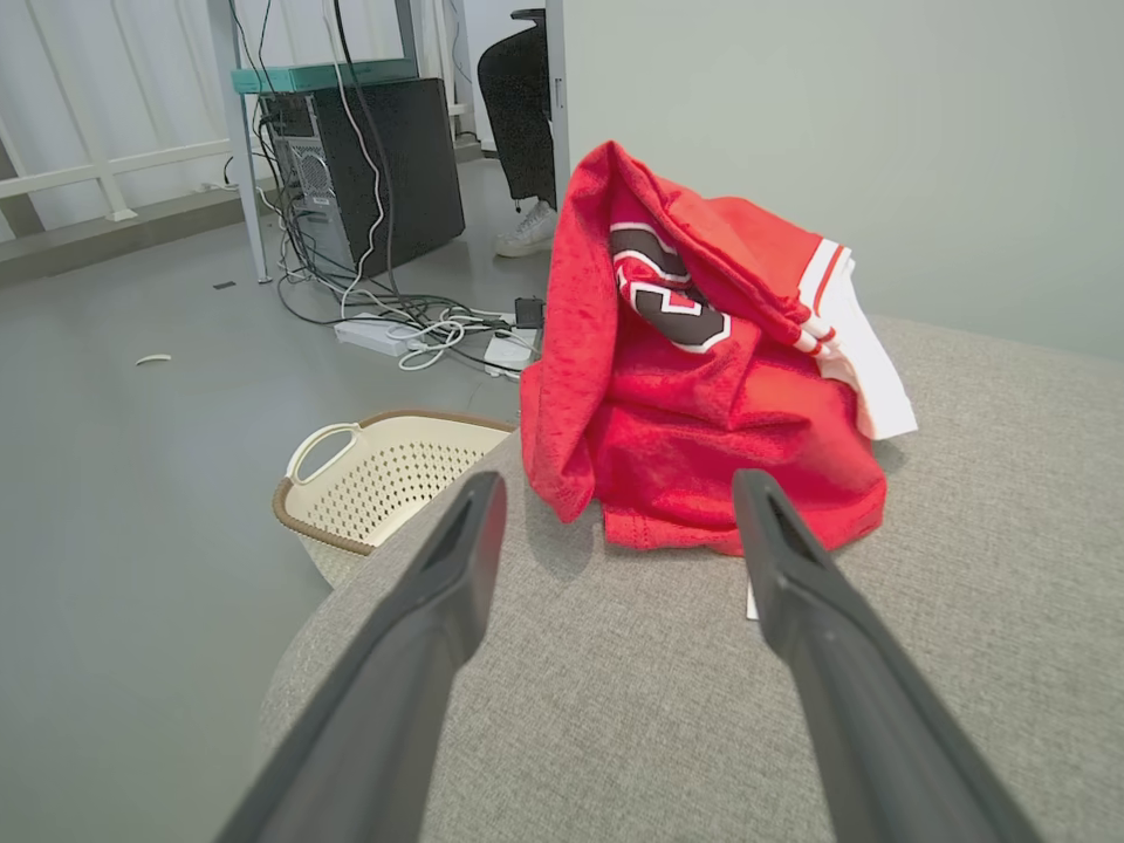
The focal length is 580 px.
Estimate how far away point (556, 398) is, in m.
0.228
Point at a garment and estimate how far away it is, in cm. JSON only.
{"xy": [704, 317], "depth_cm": 23.5}
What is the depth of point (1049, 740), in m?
0.179
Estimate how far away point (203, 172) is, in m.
2.206
